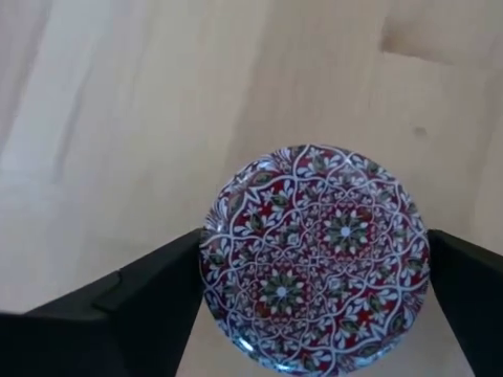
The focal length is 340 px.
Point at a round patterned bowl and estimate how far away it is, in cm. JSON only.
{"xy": [315, 242], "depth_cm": 9.0}
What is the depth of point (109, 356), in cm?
5.7
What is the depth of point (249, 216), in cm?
9.1
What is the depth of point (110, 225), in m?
0.134
